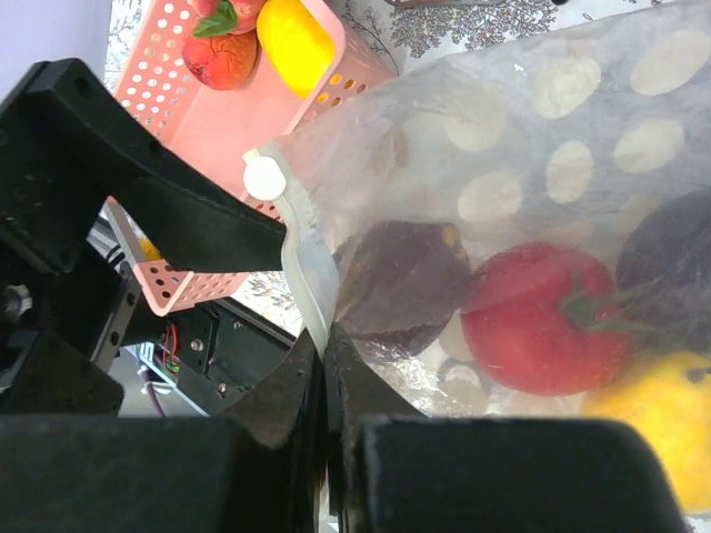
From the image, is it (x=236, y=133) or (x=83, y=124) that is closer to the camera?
(x=83, y=124)

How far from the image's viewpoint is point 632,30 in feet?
0.878

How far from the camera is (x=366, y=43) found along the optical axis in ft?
1.172

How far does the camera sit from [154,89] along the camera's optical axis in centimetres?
46.6

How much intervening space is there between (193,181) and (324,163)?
0.053 meters

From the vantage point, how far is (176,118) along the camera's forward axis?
0.510 meters

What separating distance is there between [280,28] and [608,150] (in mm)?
241

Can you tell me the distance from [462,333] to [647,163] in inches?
5.46

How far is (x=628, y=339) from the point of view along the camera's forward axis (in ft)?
0.839

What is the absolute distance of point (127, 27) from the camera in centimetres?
58.2

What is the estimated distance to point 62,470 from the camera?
0.031m

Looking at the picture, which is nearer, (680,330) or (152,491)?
(152,491)

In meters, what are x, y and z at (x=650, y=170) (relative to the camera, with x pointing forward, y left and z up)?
(0.267, -0.159, 0.052)

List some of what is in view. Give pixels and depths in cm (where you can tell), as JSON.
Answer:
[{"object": "yellow fruit", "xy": [680, 439]}, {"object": "white slider", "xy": [263, 178], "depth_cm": 17.5}, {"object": "red tomato", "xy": [547, 317], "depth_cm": 24.7}]

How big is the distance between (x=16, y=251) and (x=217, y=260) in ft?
0.254

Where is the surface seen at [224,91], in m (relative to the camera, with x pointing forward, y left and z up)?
(0.477, 0.132, 0.176)

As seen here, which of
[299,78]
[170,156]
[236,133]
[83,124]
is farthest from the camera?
[236,133]

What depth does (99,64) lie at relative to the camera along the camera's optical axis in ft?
2.095
